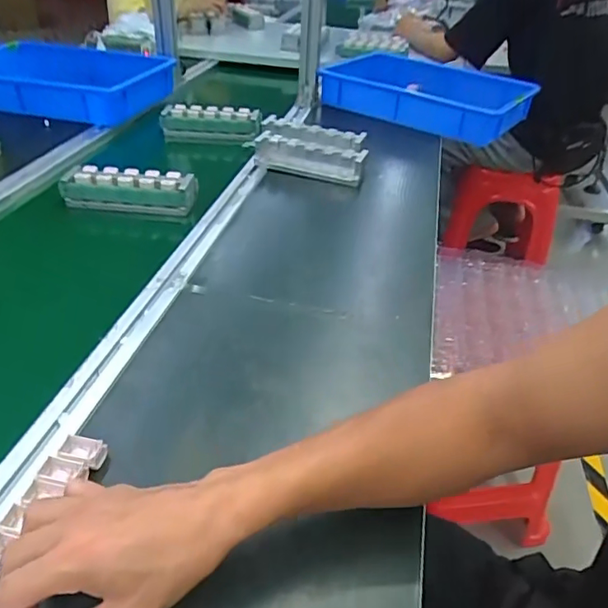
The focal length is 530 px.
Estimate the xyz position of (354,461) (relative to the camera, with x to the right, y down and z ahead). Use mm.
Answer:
(34, 107, 358)

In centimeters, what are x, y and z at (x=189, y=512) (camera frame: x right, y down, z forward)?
(-7.0, 12.8, 32.5)

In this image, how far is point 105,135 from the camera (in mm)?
1001

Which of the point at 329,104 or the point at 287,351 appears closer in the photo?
the point at 287,351

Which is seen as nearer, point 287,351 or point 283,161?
point 287,351

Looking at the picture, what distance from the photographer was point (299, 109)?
1.198 m

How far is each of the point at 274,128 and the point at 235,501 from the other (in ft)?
2.528

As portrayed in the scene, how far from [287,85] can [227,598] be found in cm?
148.6

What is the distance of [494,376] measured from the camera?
36.7 cm

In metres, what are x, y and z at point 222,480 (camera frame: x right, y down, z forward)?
(-0.053, 0.115, 0.344)

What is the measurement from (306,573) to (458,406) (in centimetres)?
16.0

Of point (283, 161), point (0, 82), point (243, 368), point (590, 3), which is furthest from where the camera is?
point (590, 3)

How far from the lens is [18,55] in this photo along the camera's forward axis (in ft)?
4.070

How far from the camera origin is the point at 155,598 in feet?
1.013

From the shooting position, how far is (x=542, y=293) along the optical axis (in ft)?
3.422

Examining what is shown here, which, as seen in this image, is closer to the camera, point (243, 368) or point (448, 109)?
point (243, 368)

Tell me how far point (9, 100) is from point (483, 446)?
46.21 inches

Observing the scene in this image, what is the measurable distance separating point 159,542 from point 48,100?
41.16 inches

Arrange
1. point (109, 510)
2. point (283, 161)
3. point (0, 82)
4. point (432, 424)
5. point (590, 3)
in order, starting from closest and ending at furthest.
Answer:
point (109, 510) < point (432, 424) < point (283, 161) < point (0, 82) < point (590, 3)

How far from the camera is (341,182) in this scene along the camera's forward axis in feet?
2.970

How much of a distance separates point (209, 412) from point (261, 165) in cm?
55.7

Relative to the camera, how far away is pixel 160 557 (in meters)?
0.309

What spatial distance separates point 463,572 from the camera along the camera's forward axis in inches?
19.30
